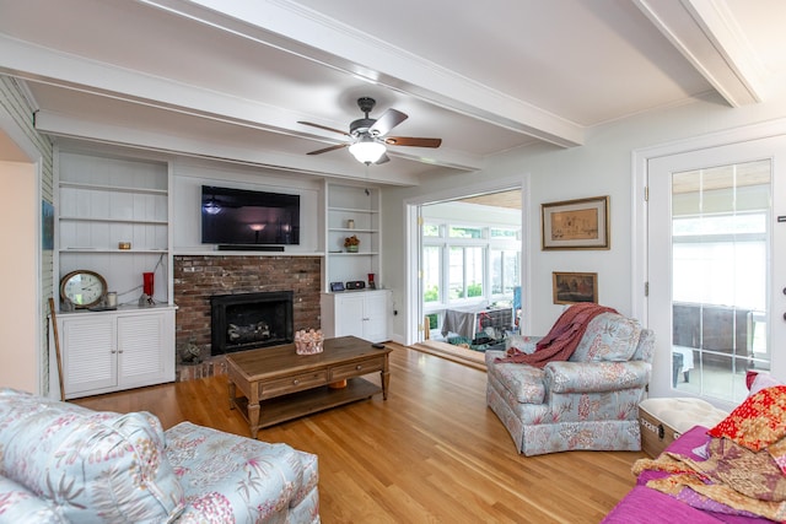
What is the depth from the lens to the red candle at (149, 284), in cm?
413.3
